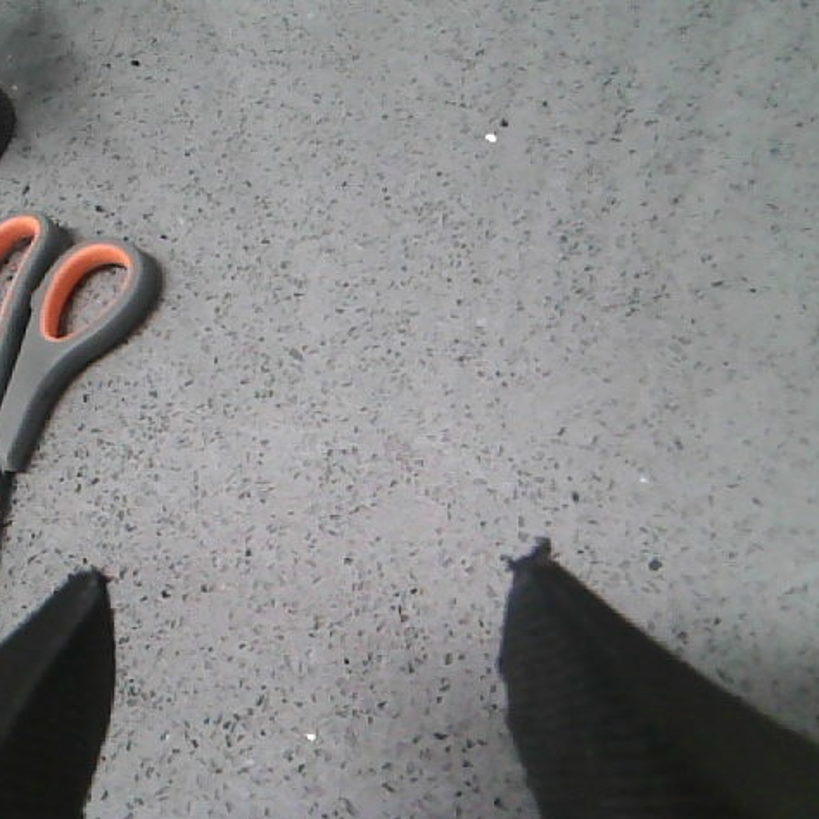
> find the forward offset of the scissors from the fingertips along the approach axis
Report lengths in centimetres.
17.8 cm
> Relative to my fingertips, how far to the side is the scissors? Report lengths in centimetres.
left 10.3 cm
